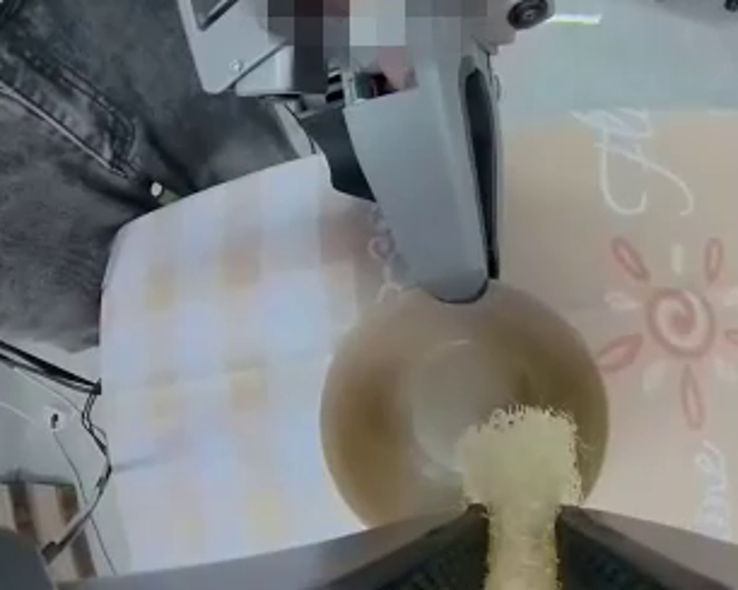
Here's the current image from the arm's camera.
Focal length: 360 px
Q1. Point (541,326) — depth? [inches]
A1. 5.4

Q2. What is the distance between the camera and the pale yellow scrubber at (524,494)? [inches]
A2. 3.7

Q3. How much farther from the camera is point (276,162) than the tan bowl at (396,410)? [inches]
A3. 9.4

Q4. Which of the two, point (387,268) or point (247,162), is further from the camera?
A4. point (247,162)

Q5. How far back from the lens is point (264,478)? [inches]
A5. 8.5

